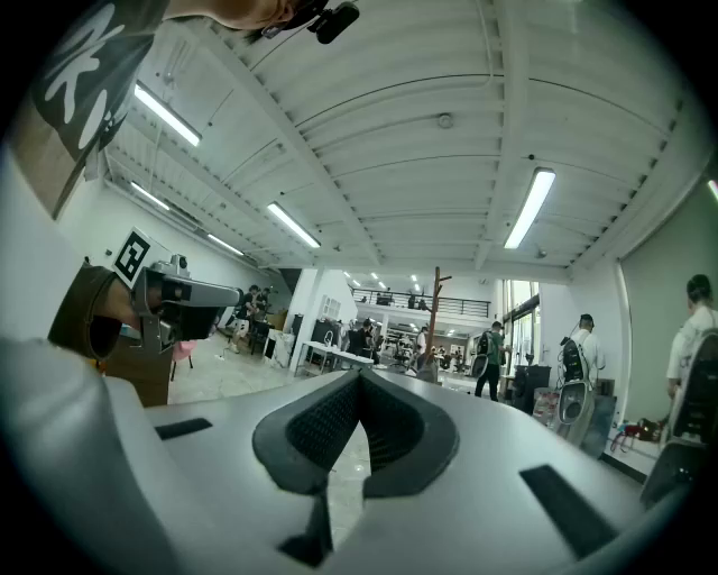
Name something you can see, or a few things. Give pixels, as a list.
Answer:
- stand [433, 310]

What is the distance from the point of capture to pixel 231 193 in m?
2.391

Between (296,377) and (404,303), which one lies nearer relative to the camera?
(296,377)

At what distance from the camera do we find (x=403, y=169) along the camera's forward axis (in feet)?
5.129

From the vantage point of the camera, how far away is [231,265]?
4.956 metres

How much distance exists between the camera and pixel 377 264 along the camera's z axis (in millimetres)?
3481

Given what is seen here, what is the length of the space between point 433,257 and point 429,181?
1.759m

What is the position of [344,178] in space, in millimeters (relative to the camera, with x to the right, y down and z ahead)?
(-189, -1324, 1863)

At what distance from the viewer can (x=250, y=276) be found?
5.509m

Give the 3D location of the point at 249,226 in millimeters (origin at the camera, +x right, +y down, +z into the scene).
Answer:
(-2616, -1418, 3468)

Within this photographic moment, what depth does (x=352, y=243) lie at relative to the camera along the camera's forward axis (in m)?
3.323

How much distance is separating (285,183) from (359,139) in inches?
51.04

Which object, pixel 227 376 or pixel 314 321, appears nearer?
pixel 227 376

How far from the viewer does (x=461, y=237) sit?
234.4 centimetres

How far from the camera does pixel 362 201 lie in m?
2.184

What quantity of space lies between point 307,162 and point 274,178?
795 millimetres

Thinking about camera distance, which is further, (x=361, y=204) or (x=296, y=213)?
(x=296, y=213)

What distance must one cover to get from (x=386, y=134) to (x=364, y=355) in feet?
12.565
